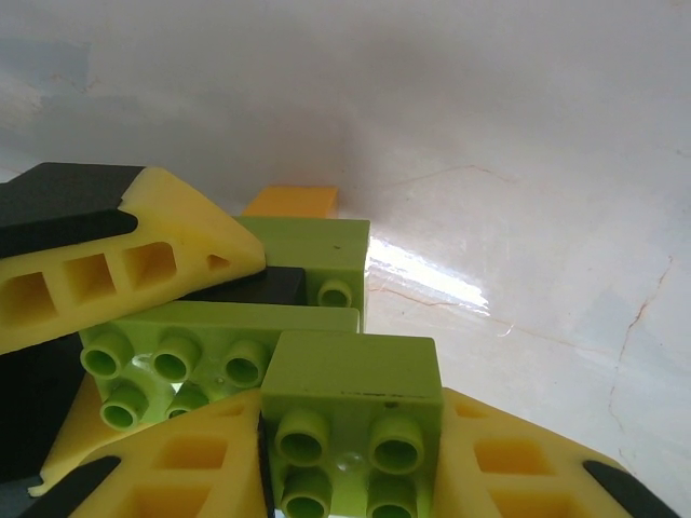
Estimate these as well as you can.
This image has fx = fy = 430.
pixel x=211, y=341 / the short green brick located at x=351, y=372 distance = 3.4 centimeters
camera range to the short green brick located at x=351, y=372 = 7.7 centimeters
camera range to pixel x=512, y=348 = 20.7 centimeters
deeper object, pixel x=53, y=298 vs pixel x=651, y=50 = pixel x=651, y=50
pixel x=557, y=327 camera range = 19.9 centimeters
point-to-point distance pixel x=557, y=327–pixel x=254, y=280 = 15.5 centimeters
